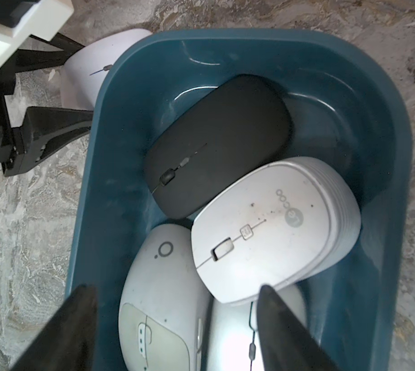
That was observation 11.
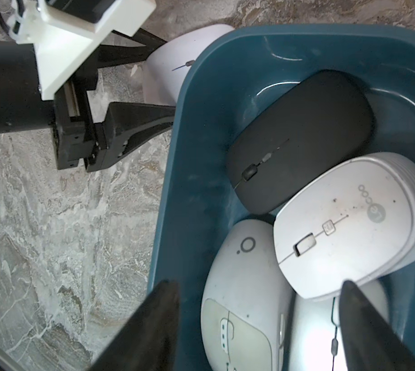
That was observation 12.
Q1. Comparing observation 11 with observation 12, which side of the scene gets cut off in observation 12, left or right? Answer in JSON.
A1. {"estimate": "right"}

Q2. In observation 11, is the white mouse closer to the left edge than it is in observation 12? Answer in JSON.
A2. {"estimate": "yes"}

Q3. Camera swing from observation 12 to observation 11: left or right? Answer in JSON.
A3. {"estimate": "right"}

